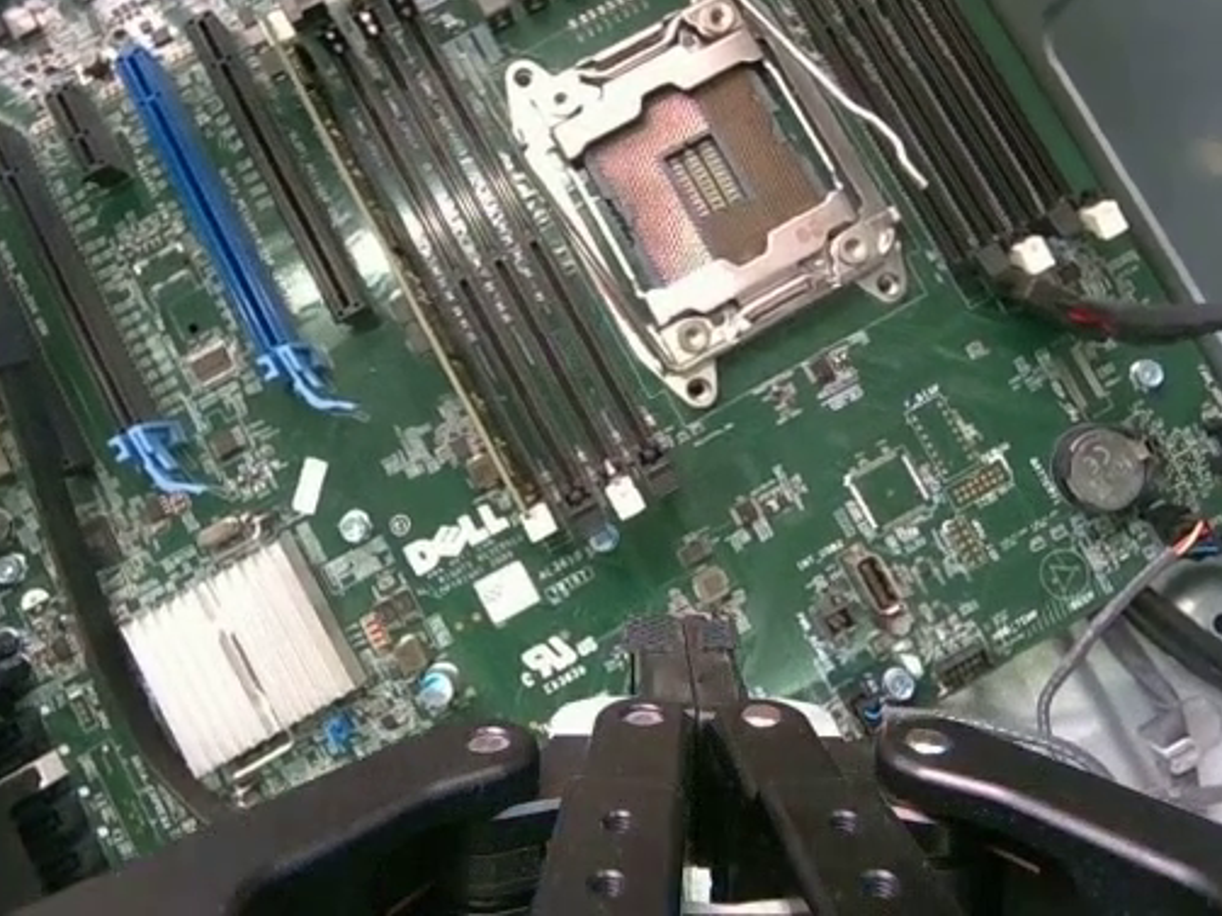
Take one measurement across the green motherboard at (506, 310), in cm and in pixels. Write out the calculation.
True size ≈ 22.6 cm
Opposite edges: (89, 538), (859, 118)
Apparent size = √((859 − 89)² + (538 − 118)²) = 877 px
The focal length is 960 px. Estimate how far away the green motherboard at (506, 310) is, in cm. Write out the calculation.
Distance from the camera = focal length × true size ÷ apparent size = 960 × 22.6 ÷ 877 = 24.7 cm
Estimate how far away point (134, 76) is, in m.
0.245
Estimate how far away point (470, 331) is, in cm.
24.5
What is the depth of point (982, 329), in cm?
24.5
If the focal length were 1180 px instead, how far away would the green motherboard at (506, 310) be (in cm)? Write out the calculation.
Distance from the camera = focal length × true size ÷ apparent size = 1180 × 22.6 ÷ 877 = 30.4 cm
